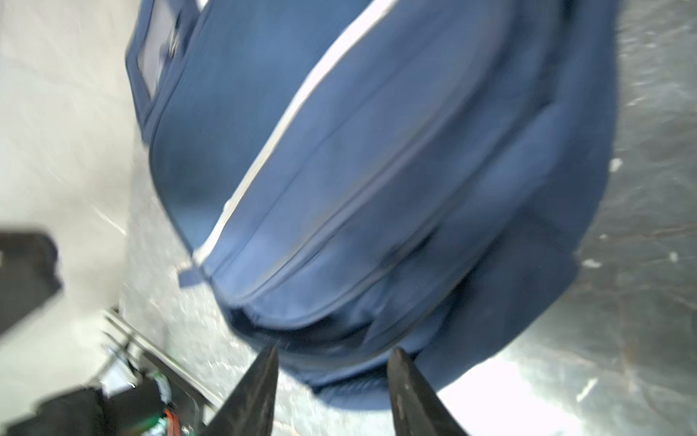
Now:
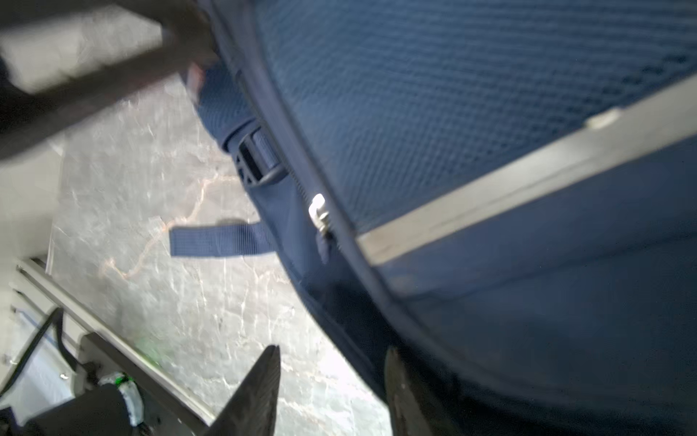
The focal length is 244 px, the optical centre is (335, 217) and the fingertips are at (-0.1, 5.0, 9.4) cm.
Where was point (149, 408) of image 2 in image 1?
[173, 391]
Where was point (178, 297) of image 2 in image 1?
[185, 314]
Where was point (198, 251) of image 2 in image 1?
[191, 282]
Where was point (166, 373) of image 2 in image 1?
[182, 367]
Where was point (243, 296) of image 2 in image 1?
[214, 306]
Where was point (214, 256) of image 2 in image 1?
[197, 284]
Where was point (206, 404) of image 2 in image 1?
[202, 381]
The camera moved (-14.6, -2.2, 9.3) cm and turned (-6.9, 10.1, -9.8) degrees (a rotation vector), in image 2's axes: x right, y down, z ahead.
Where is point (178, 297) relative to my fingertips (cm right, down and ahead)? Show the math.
Same point in image 1: (185, 314)
Lens distortion: small
Corrected for the turn = (185, 314) rotated by (6.9, -10.1, 9.8) degrees = (111, 259)
Disparity in x = 111 - 178 = -67 px
Pixels from centre = 111 - 335 = -224 px
Depth = (focal length * move right - pixels from centre * move ahead) / disparity = (244 * (-14.6) - (-224) * 9.3) / (-67) = (-3562.4 - (-2083.2)) / (-67) = -1479.2 / (-67) = 22.1 cm
Right of the camera ≈ -14.1 cm
Down from the camera ≈ 6.7 cm
Offset = (right, down, depth) - fingertips = (-14.1, 6.7, 22.1) - (-0.1, 5.0, 9.4) = (-14.0, 1.7, 12.7) cm
Would the fingertips close on that exact spot? no
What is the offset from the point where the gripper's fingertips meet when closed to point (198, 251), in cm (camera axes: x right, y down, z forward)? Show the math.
Same point in image 1: (191, 282)
Lens distortion: small
Corrected for the turn = (191, 282) rotated by (6.9, -10.1, 9.8) degrees = (122, 226)
Disparity in x = 122 - 198 = -76 px
Pixels from centre = 122 - 335 = -213 px
Depth = (focal length * move right - pixels from centre * move ahead) / disparity = (244 * (-14.6) - (-213) * 9.3) / (-76) = (-3562.4 - (-1980.9)) / (-76) = -1581.5 / (-76) = 20.8 cm
Right of the camera ≈ -11.6 cm
Down from the camera ≈ 2.7 cm
Offset = (right, down, depth) - fingertips = (-11.6, 2.7, 20.8) - (-0.1, 5.0, 9.4) = (-11.5, -2.3, 11.4) cm
Would the fingertips close on that exact spot? no
